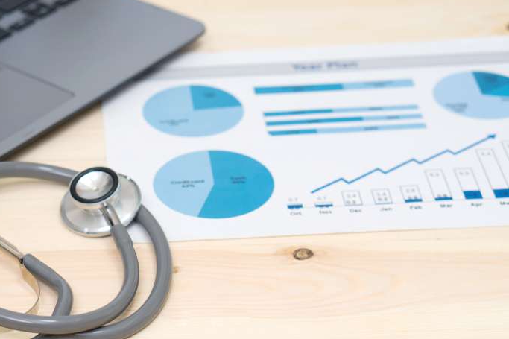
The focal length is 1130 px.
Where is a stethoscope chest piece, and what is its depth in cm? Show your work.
Pixel: (100, 202)
Opposite edges: (61, 214), (138, 188)
Size in the image = sqrt((138 - 61)**2 + (214 - 188)**2) = 81 px
Actual size ~ 4.5 cm
Depth = focal length * actual size / size in the image = 1130 * 4.5 / 81 = 62.8 cm
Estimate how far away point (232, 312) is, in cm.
57.8
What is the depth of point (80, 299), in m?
0.587
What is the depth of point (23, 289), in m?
0.597
